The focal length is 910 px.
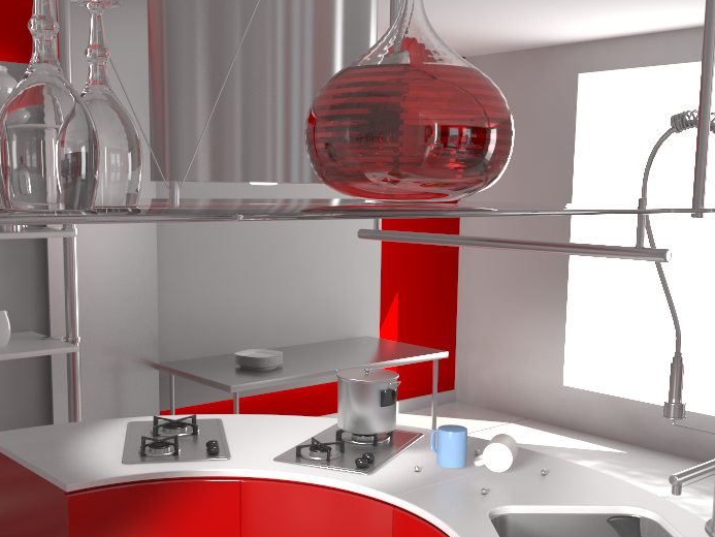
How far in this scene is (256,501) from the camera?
2.45 metres

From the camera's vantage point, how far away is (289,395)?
6.00m

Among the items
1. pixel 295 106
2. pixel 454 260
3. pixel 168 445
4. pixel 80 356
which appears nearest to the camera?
pixel 295 106

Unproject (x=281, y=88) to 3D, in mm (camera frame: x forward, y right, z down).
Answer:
(2338, -193, -454)

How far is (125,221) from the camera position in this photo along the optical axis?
1.55 ft

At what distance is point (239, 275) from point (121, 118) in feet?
15.4

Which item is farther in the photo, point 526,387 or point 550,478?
point 526,387

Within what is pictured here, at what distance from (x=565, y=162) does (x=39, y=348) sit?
3.76 m

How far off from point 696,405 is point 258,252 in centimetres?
293

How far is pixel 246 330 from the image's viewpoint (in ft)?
17.6

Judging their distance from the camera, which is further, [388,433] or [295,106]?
[388,433]

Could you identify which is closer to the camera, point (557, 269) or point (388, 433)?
point (388, 433)

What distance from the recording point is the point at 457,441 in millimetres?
2428

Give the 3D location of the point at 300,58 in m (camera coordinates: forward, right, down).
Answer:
(2.35, -0.14, -0.53)

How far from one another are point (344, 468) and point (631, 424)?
3961 mm

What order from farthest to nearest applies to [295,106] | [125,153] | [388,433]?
[388,433]
[295,106]
[125,153]

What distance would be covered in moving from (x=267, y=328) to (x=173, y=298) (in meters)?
0.68

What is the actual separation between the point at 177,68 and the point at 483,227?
15.2 ft

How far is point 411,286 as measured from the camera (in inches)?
263

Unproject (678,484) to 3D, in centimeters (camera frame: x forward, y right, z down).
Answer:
(164, 58, 39)

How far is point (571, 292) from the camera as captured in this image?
630 centimetres

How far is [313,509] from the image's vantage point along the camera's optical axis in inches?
95.0

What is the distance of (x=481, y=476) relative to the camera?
243 cm
